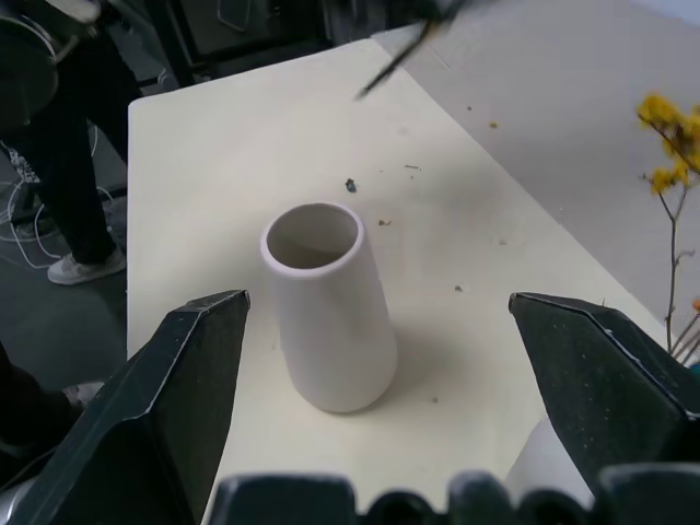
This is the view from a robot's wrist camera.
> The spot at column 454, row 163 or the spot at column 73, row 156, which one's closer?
the spot at column 454, row 163
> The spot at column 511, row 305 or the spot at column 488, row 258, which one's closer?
the spot at column 511, row 305
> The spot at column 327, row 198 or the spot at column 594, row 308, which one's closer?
the spot at column 594, row 308
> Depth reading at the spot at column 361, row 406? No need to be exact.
about 29 centimeters
